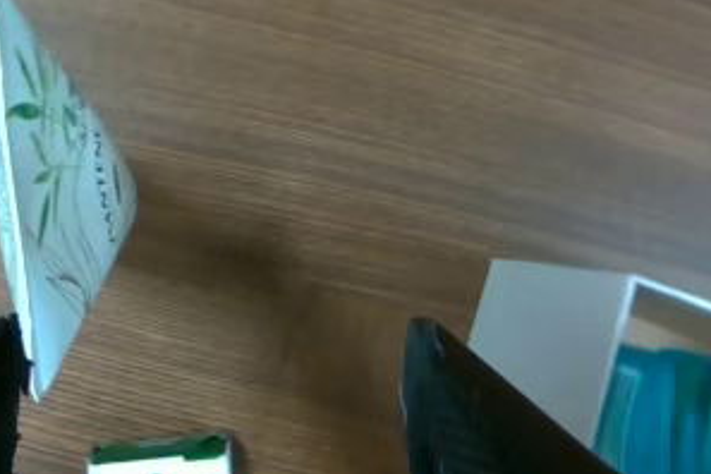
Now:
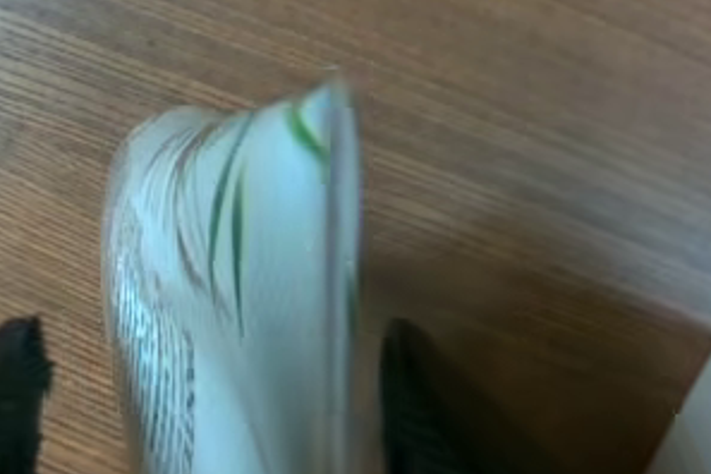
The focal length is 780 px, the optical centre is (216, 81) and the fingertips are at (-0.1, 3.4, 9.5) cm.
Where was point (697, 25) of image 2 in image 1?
[420, 39]
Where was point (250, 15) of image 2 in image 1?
[111, 81]
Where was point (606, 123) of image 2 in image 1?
[375, 116]
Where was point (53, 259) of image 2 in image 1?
out of view
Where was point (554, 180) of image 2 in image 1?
[342, 162]
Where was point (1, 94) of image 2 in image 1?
out of view
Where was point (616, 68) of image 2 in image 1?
[370, 78]
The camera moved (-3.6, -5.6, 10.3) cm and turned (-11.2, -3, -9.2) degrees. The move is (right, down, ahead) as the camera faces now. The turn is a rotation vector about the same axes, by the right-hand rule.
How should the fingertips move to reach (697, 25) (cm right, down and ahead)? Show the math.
Match in image 1: (420, 39)
Lens distortion: small
Without the rotation = (420, 39) rotated by (11.2, 3, 9.2) degrees = (487, -80)
Disparity in x = 487 - 697 = -210 px
Pixels from centre = 487 - 216 = 271 px
Depth = (focal length · move right - pixels from centre · move ahead) / disparity = (780 · (-3.6) - 271 · 10.3) / (-210) = (-2808 - 2791.3) / (-210) = -5599.3 / (-210) = 26.7 cm
Right of the camera ≈ 16.7 cm
Down from the camera ≈ -1.9 cm
Offset = (right, down, depth) - fingertips = (16.7, -1.9, 26.7) - (-0.1, 3.4, 9.5) = (16.8, -5.3, 17.2) cm
Is that point where the fingertips would close? no
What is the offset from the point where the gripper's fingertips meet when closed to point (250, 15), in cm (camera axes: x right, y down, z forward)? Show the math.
Match in image 1: (111, 81)
Lens distortion: small
Without the rotation = (111, 81) rotated by (11.2, 3, 9.2) degrees = (164, -86)
Disparity in y = -86 - 15 = -101 px
Pixels from centre = -86 - 81 = -167 px
Depth = (focal length · move down - pixels from centre · move ahead) / disparity = (780 · (-5.6) - (-167) · 10.3) / (-101) = (-4368 - (-1720.1)) / (-101) = -2647.9 / (-101) = 26.2 cm
Right of the camera = (x - centre x) · depth / focal length = (250 - 216) · 26.2 / 780 = 1.1 cm
Down from the camera = (y - centre y) · depth / focal length = (15 - 81) · 26.2 / 780 = -2.2 cm
Offset = (right, down, depth) - fingertips = (1.1, -2.2, 26.2) - (-0.1, 3.4, 9.5) = (1.2, -5.6, 16.7) cm
Is that point where the fingertips would close? no
